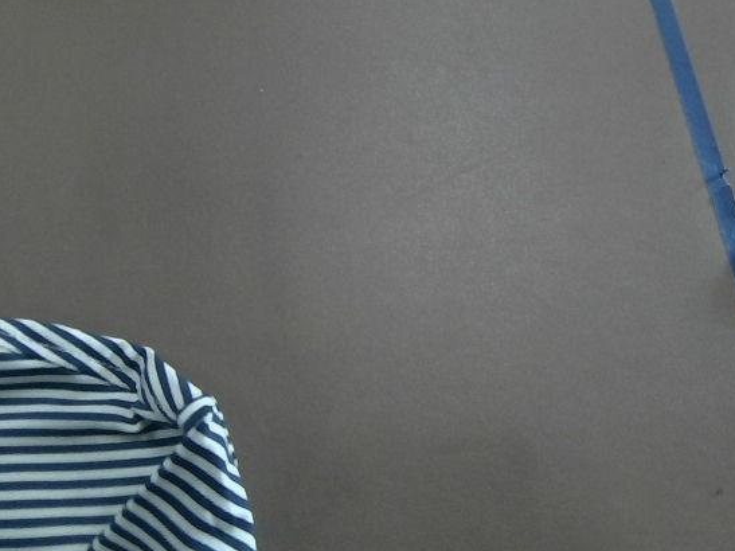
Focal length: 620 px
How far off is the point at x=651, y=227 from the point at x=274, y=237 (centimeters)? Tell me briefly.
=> The real-world distance between the point at x=274, y=237 and the point at x=651, y=227 is approximately 15.5 centimeters.
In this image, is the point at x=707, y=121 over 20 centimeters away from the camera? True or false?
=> true
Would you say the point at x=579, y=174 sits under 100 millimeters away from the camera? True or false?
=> false
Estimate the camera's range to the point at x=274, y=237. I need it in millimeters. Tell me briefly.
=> The z-distance from the camera to the point at x=274, y=237 is 255 millimeters.
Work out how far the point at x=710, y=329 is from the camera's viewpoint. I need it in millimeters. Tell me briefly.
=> The point at x=710, y=329 has a depth from the camera of 237 millimeters.
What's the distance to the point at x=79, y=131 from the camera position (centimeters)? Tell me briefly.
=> The z-distance from the camera to the point at x=79, y=131 is 27.5 centimeters.
